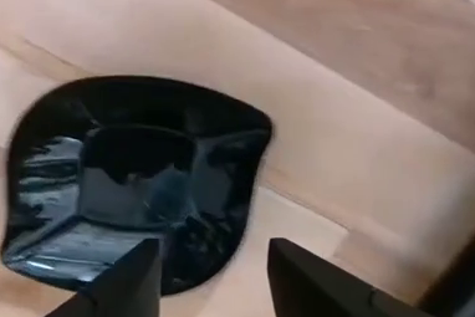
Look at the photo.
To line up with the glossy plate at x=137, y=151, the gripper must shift left.
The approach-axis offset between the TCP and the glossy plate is 2.2 in.
